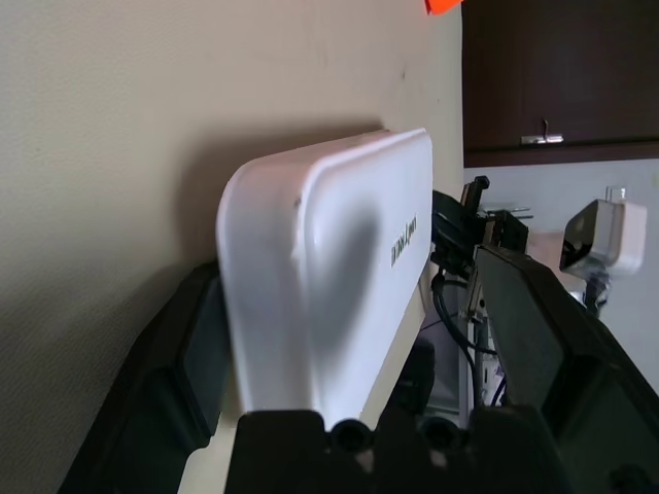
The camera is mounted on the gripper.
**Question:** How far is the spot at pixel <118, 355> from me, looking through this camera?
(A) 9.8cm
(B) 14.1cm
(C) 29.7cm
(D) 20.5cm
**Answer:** A

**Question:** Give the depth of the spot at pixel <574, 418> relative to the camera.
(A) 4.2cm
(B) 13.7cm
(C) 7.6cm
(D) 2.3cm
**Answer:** C

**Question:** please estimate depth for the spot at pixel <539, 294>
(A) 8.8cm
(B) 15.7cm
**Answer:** A

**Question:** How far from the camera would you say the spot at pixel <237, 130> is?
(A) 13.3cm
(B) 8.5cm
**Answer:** A

